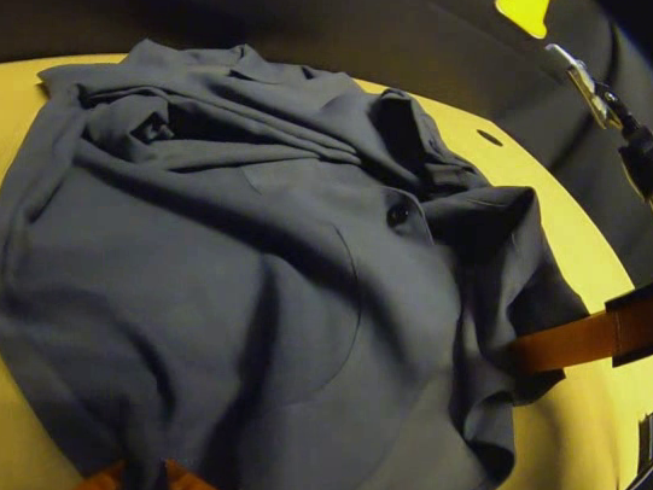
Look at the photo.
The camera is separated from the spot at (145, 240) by 18.2 cm.
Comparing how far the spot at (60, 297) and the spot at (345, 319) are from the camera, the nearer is the spot at (60, 297).
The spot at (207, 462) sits 11.7 cm from the camera.
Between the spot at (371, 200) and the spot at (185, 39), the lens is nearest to the spot at (371, 200).
